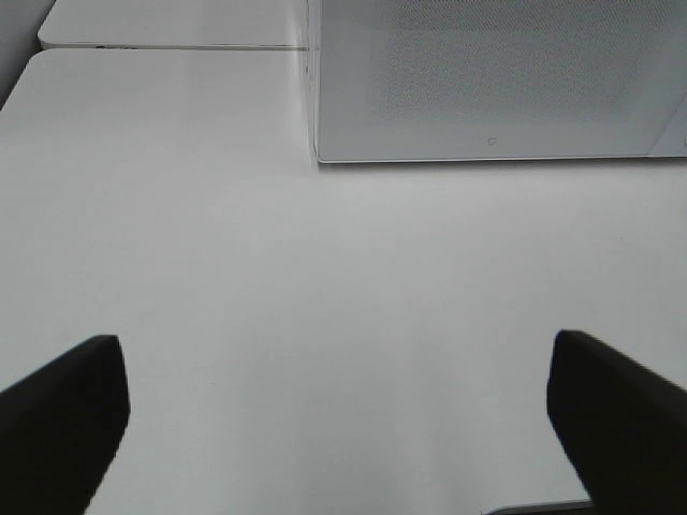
(1) How far is the microwave at column 506, row 79 displaced sideways from the gripper fingers? Answer in m.
Solution: 0.149m right or so.
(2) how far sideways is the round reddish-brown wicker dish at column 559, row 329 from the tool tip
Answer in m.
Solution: No round reddish-brown wicker dish in view, so I can't say.
